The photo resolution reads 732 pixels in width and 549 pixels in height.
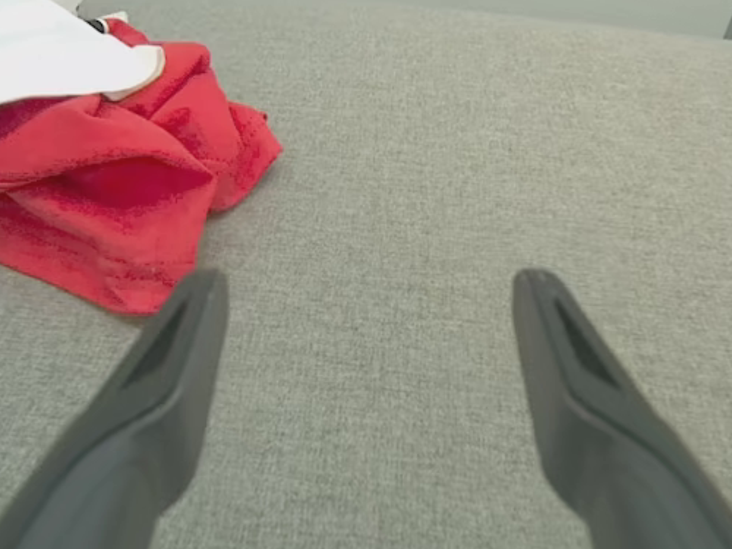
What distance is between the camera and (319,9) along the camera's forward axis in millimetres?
413

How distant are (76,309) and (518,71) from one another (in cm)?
24.2

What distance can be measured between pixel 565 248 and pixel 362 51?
170 millimetres

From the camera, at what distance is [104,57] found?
0.811 ft

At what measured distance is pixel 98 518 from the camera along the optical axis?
2.72 inches

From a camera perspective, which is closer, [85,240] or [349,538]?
[349,538]

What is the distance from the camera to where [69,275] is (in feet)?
0.728

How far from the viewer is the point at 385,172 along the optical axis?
0.912ft

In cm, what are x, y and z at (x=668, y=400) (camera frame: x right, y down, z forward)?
(8.7, 3.6, 20.8)

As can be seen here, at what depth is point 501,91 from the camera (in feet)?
1.104

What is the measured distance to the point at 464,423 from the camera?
0.198 meters

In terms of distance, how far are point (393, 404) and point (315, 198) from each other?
0.093 m

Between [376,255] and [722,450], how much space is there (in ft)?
0.385

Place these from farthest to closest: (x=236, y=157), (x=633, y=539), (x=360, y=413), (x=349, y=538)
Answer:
(x=236, y=157) → (x=360, y=413) → (x=349, y=538) → (x=633, y=539)

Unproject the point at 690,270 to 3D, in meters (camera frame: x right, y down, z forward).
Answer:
(0.111, -0.002, 0.248)

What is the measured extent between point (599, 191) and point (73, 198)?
0.190 m

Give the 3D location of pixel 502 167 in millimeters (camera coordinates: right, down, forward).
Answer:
(55, -43, 286)

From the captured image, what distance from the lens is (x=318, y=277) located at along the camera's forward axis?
23.3 cm

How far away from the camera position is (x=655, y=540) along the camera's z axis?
68 millimetres

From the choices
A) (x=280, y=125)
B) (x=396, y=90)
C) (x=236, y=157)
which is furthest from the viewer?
(x=396, y=90)

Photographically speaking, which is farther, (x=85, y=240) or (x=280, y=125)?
(x=280, y=125)

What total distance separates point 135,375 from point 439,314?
148mm

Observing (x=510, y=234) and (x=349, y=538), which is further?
(x=510, y=234)
